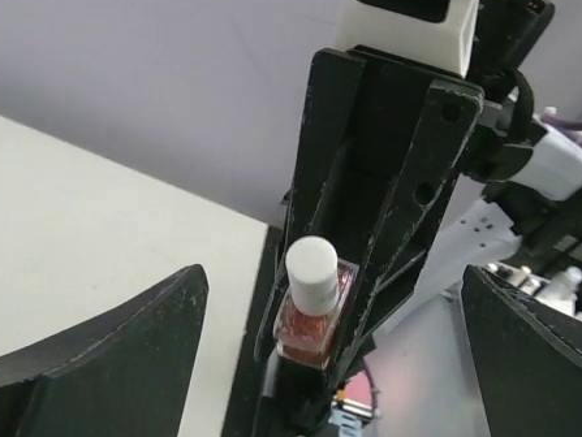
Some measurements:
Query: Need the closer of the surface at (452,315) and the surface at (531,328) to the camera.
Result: The surface at (531,328)
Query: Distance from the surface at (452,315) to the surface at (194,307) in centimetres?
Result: 77.7 cm
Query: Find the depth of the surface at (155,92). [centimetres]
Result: 74.3 cm
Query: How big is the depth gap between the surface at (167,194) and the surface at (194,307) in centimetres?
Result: 62.0 cm
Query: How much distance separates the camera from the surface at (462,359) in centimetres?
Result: 77.7 cm
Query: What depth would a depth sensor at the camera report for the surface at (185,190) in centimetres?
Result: 78.8 cm
